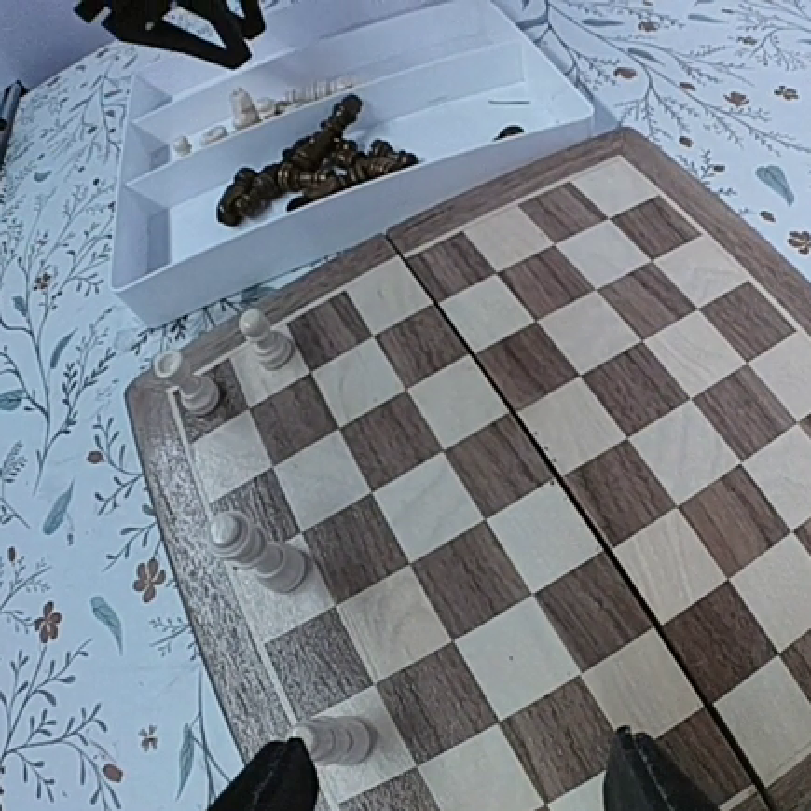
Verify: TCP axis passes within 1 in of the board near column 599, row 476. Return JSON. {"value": false}
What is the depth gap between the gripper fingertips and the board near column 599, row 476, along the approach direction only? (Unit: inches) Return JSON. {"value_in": 5.0}
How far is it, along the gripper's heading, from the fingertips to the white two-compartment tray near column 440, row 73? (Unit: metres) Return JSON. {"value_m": 0.341}
